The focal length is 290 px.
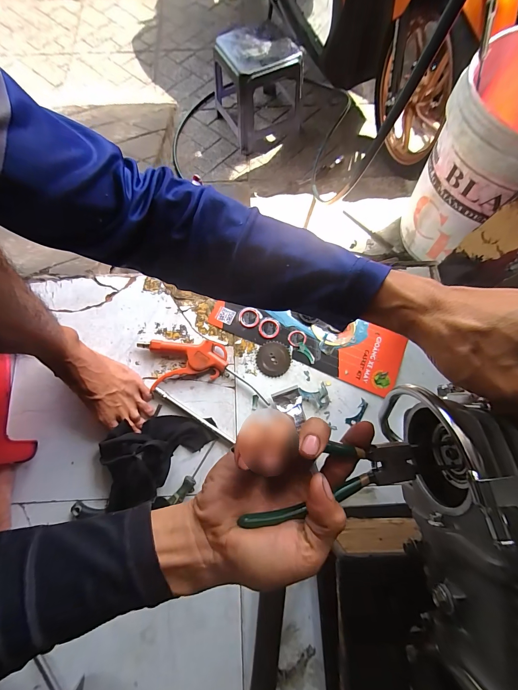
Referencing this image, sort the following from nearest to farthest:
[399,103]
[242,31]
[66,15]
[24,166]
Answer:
1. [24,166]
2. [399,103]
3. [242,31]
4. [66,15]

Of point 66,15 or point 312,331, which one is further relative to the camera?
point 66,15

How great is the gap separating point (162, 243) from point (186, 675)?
58.1cm

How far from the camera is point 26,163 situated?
160 millimetres

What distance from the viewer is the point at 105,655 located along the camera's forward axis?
42.1cm

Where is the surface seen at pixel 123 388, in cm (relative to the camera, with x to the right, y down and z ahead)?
(-23.0, 7.5, 50.2)

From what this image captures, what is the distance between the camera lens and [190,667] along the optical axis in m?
0.422

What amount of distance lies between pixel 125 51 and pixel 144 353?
1.785 metres

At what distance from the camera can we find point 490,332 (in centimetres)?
16.4

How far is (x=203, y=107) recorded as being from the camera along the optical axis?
127.3 centimetres

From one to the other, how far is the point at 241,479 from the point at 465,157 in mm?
611

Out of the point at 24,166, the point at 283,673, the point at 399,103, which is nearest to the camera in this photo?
the point at 24,166

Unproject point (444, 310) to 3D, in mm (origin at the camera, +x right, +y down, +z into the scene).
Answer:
(113, -21, 180)

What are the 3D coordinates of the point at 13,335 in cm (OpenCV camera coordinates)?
(-23.6, -0.9, 28.3)

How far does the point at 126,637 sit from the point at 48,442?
31.9cm

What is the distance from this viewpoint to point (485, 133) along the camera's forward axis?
46.8cm

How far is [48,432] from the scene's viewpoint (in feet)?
1.671

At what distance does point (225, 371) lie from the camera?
0.531 metres

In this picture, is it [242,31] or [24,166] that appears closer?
[24,166]

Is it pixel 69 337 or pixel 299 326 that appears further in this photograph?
pixel 299 326

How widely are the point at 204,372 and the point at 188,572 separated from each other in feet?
1.135

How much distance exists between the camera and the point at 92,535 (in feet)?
0.724

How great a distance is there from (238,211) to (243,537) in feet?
0.772
